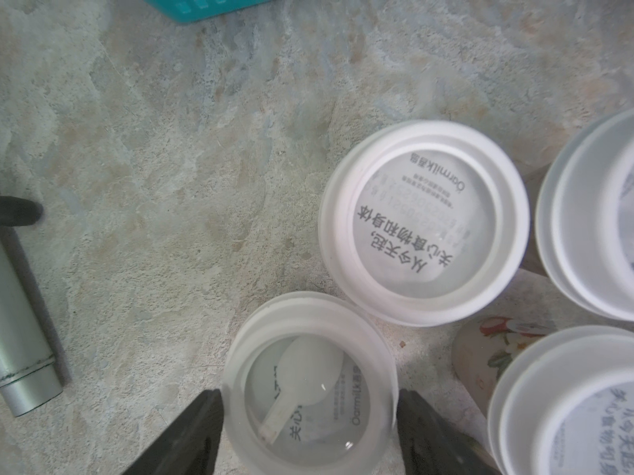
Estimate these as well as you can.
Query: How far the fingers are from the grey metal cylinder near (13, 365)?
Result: 19.8 cm
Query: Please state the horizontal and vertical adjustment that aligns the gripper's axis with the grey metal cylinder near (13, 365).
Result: left: 18.4 cm, down: 4.7 cm
